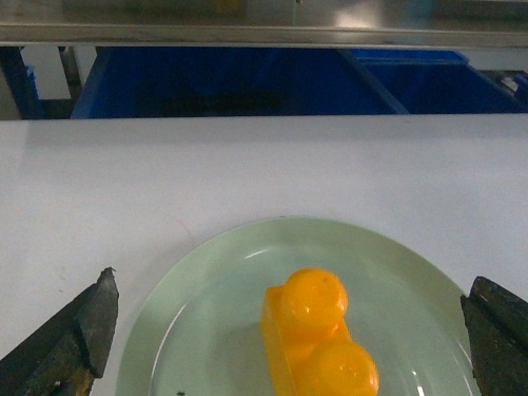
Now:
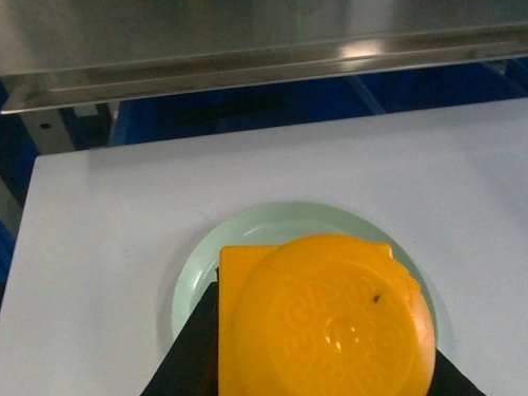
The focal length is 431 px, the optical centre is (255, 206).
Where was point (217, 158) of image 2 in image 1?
[207, 148]
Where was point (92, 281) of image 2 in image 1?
[2, 311]
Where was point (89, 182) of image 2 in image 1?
[24, 163]
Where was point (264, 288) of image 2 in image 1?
moved
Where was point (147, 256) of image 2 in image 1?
[93, 277]
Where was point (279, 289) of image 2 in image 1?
moved
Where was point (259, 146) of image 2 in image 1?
[263, 138]
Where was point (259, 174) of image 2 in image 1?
[262, 174]
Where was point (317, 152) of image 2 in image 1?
[339, 153]
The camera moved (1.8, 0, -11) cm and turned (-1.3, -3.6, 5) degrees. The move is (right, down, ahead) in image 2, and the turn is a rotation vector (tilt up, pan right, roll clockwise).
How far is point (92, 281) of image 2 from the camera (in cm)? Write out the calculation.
In image 1: (2, 311)
Lens distortion: small
With the camera's turn undone = (2, 311) rotated by (1.3, 3.6, -5) degrees = (48, 317)
Disparity in x = 48 - 92 = -44 px
Pixels from centre = 48 - 255 = -207 px
Depth = (focal length × move right - pixels from centre × move ahead) / disparity = (431 × 1.8 - (-207) × (-11)) / (-44) = (775.8 - 2277) / (-44) = -1501.2 / (-44) = 34.1 cm
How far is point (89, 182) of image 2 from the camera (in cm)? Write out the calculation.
In image 1: (24, 163)
Lens distortion: small
With the camera's turn undone = (24, 163) rotated by (1.3, 3.6, -5) degrees = (54, 173)
Disparity in x = 54 - 89 = -35 px
Pixels from centre = 54 - 255 = -201 px
Depth = (focal length × move right - pixels from centre × move ahead) / disparity = (431 × 1.8 - (-201) × (-11)) / (-35) = (775.8 - 2211) / (-35) = -1435.2 / (-35) = 41.0 cm
